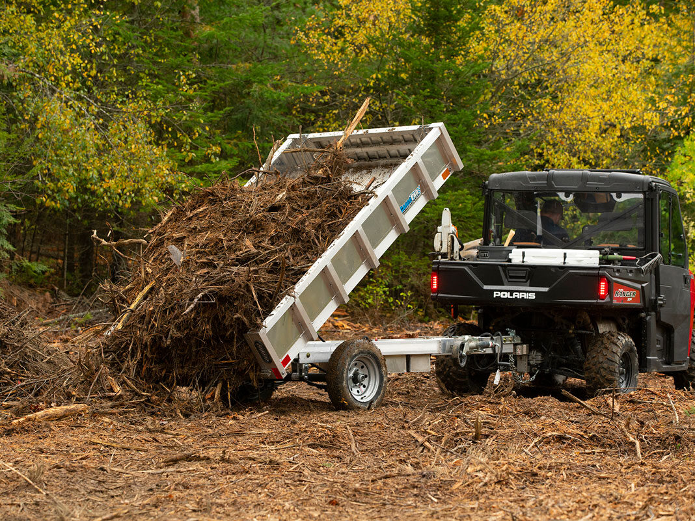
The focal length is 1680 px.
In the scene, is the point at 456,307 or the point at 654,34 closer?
the point at 456,307

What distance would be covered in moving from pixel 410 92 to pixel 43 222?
392 inches

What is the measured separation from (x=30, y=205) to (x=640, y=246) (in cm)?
2044

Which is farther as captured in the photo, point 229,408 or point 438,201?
point 438,201

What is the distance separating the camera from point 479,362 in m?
20.0

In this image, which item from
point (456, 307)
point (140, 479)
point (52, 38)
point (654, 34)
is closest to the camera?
point (140, 479)

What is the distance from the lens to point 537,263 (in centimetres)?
1831

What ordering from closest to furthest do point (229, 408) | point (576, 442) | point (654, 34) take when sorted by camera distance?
point (576, 442) → point (229, 408) → point (654, 34)

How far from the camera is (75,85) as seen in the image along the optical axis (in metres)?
29.5

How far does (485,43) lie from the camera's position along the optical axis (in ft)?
139

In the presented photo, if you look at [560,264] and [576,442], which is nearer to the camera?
[576,442]

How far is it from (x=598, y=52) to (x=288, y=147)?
26.0m

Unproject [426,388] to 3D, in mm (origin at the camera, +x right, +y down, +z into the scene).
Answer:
(1011, 1639, 21515)

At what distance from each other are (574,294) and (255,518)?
333 inches

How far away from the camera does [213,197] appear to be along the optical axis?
61.1 feet

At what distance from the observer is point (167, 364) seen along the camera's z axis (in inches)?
639

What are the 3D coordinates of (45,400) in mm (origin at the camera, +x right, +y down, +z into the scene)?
(-2834, 1321, 15815)

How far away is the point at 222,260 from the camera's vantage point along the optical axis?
16220 mm

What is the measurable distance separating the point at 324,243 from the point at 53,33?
44.0ft

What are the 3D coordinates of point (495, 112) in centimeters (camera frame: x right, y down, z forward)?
(357, -357, 4053)

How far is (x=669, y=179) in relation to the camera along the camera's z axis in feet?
144

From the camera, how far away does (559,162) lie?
143 ft

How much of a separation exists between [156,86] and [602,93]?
1482 cm
